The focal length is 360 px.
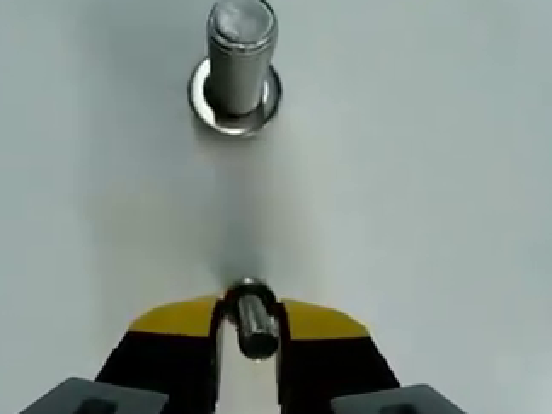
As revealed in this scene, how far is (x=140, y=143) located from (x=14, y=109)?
69 mm

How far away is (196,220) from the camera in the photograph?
143 millimetres

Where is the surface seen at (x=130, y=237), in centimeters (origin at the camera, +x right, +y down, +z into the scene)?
(-5.8, 1.4, 13.8)

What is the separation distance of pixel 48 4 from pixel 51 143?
81mm

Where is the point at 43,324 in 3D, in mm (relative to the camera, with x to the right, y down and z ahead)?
(-98, 56, 129)

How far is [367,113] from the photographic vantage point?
15.7 centimetres

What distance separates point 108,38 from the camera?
143 millimetres

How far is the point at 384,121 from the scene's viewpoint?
15.8 centimetres

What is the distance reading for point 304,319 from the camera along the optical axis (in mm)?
98

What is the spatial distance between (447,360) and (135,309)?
145 mm

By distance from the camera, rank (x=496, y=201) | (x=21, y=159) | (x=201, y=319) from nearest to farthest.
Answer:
(x=201, y=319) → (x=21, y=159) → (x=496, y=201)

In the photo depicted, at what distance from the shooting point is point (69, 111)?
0.138m

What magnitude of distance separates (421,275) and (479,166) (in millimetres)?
63

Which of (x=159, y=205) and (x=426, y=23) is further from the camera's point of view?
(x=426, y=23)

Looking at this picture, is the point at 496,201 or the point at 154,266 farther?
the point at 496,201

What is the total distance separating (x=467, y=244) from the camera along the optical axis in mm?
159

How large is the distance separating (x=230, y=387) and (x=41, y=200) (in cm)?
11.4

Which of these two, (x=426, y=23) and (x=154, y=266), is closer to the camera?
(x=154, y=266)

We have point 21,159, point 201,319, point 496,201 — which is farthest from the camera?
point 496,201

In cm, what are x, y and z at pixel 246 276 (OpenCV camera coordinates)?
(-1.1, 2.8, 14.4)

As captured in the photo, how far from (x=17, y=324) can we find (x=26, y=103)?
4.11 inches

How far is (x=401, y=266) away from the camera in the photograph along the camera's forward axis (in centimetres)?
15.3

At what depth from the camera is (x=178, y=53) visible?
0.147m
